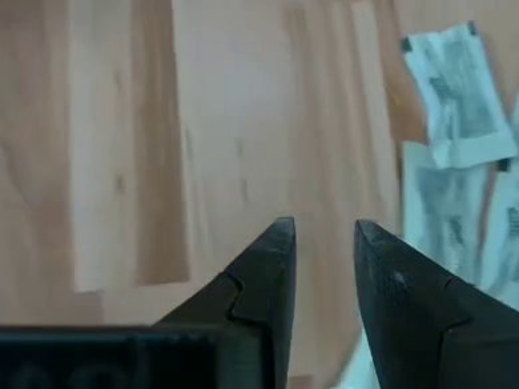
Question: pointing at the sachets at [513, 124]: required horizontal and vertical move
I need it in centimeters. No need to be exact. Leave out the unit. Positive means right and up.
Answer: [9, 1]

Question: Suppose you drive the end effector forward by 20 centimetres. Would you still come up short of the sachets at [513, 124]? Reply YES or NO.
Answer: NO

